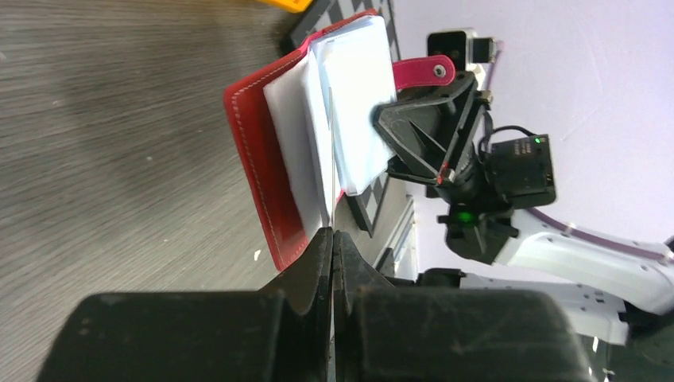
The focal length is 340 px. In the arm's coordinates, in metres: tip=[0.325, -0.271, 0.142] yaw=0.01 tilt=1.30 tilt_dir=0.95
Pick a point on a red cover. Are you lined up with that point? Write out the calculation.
Red cover: at (246, 109)
Spot straight below the gripper: (265, 231)
Error right in the image ≈ -0.022 m
Error up in the image ≈ 0.052 m
Image right, in the arm's axes = (cos(yaw), sin(yaw)) = (cos(0.01), sin(0.01)) = (1.000, 0.010)
Image up, in the arm's axes = (-sin(yaw), cos(yaw)) = (-0.010, 1.000)
Move = error right × image right + error up × image up = -0.022 × (1.000, 0.010) + 0.052 × (-0.010, 1.000) = (-0.023, 0.052) m
Goal = tip + move = (0.325, -0.271) + (-0.023, 0.052) = (0.302, -0.219) m
Length of the move = √((-0.023)² + 0.052²) = 0.057 m
Lined up (within 0.02 m)? 0.057 ≥ 0.02, so no
